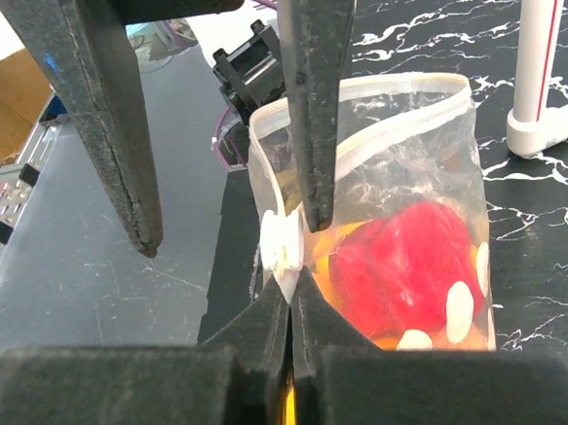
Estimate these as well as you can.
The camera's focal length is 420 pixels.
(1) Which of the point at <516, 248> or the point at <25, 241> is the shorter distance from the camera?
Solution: I'd say the point at <516, 248>.
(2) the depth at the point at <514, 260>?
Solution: Maybe 35.7 cm.
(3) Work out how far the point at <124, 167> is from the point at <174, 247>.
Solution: roughly 43.1 cm
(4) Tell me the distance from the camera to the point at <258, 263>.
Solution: That's 45.9 cm.
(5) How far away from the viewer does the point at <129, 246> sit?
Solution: The point at <129, 246> sits about 55.1 cm away.
